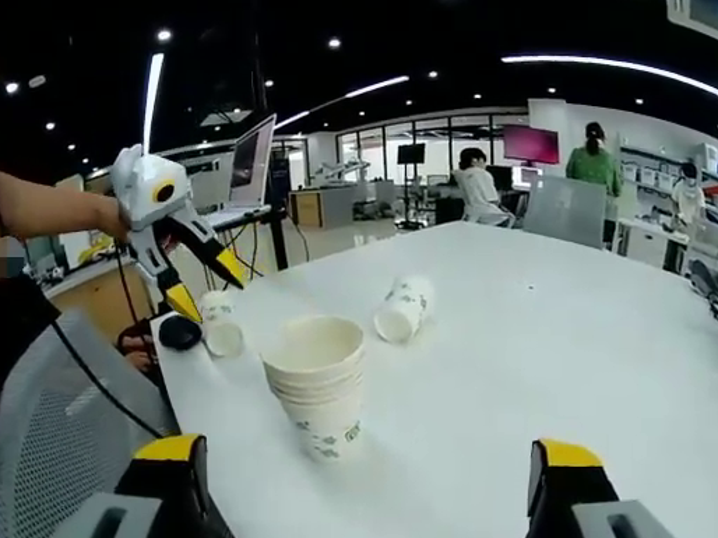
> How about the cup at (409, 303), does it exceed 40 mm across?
Yes
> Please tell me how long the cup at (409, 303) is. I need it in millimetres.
Approx. 99 mm
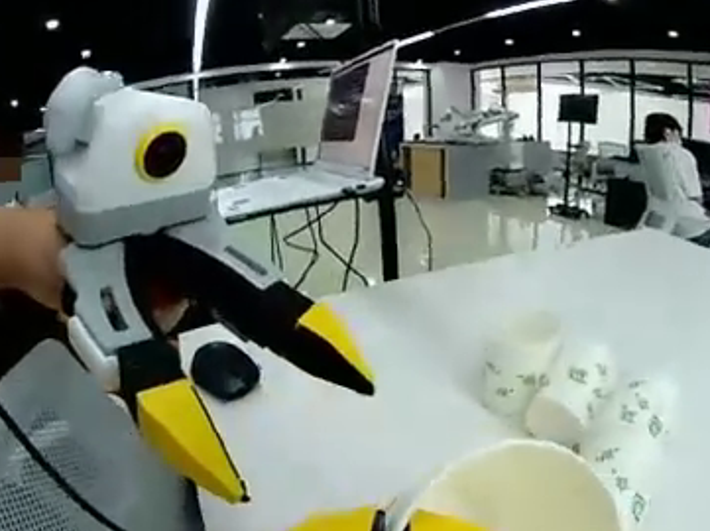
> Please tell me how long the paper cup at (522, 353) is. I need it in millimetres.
Approx. 99 mm
